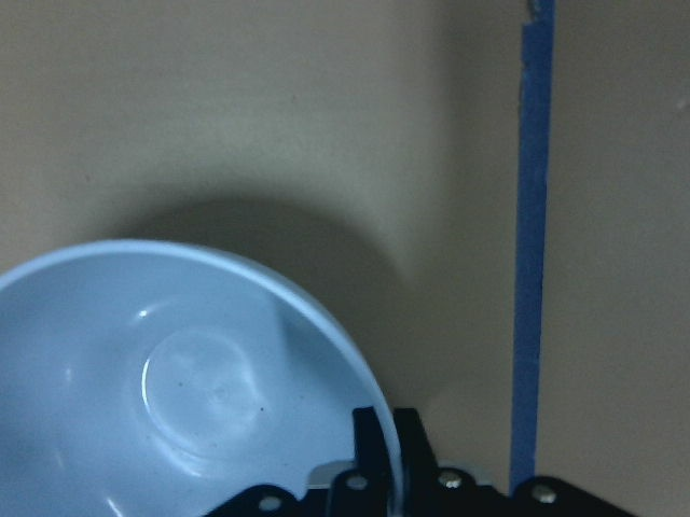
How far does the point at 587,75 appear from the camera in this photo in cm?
17.3

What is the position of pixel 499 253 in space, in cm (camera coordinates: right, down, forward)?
(5.6, -0.1, 18.6)

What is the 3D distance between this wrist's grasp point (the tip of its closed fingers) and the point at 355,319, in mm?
50

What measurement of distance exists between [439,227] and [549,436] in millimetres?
99

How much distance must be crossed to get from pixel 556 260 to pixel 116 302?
6.21 inches

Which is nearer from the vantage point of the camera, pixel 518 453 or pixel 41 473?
pixel 41 473

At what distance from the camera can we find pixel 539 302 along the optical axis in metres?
0.190

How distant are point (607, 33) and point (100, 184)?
0.189 m

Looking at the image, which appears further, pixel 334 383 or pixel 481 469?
pixel 481 469

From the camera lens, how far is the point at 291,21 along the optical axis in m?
0.171

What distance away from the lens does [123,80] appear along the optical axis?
0.177 metres

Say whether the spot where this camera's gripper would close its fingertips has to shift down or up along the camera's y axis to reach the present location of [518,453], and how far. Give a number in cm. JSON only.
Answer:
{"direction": "down", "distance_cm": 2.3}

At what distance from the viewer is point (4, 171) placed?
18.6 centimetres

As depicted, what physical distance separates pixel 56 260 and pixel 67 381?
0.056m

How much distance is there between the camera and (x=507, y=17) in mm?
169

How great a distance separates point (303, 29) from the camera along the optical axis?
0.563 ft

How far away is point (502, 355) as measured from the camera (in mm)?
195

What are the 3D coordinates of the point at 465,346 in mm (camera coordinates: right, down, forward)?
(45, 35, 195)

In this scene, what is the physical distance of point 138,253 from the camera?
155mm

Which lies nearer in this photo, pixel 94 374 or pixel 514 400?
pixel 94 374

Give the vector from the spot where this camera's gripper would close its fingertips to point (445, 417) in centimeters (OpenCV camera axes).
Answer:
(2.7, 0.7, 4.3)

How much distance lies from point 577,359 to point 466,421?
50 mm

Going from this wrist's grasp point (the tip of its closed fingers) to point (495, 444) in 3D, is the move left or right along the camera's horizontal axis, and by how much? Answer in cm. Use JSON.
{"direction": "right", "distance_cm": 4.8}

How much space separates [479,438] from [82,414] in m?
0.152

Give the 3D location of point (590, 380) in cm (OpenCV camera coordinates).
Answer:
(9.5, 4.9, 19.7)
